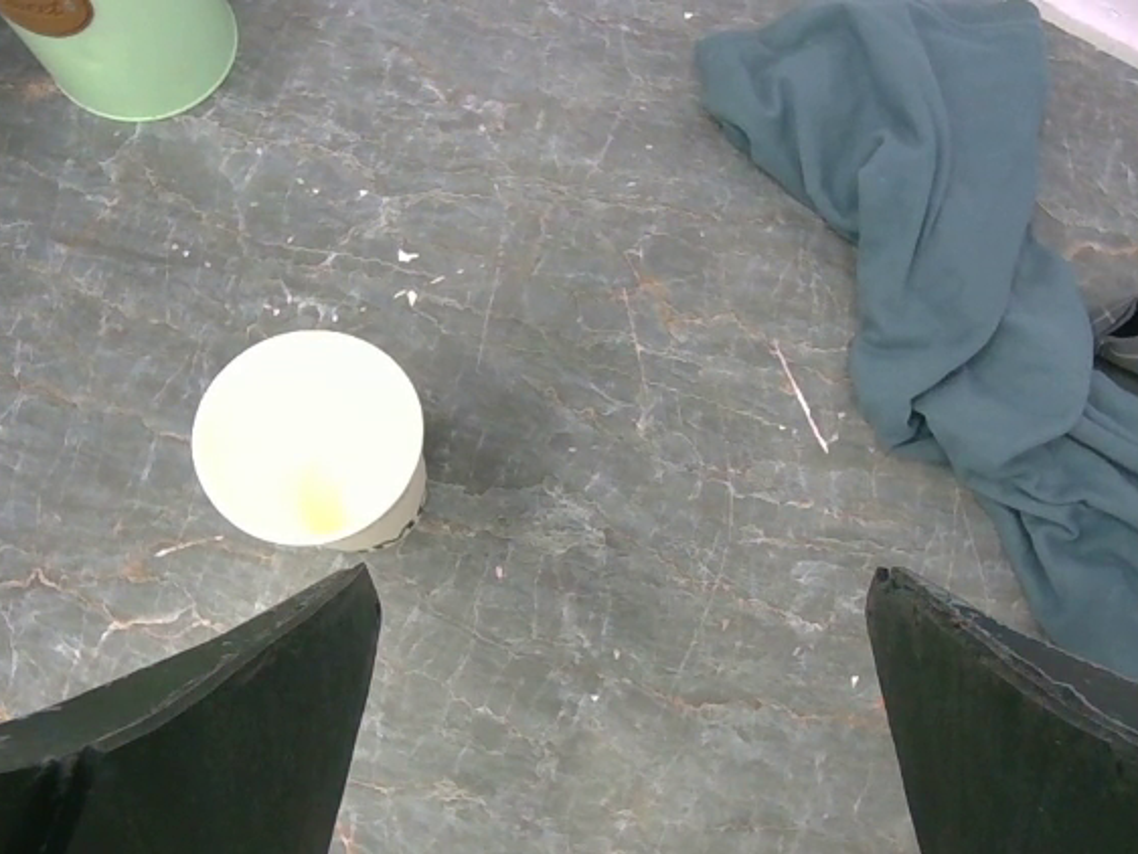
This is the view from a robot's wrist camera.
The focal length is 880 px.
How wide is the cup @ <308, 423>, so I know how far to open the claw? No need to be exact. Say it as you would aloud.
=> eighty-seven millimetres
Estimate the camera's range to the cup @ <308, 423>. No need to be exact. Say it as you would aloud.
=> three hundred forty-seven millimetres
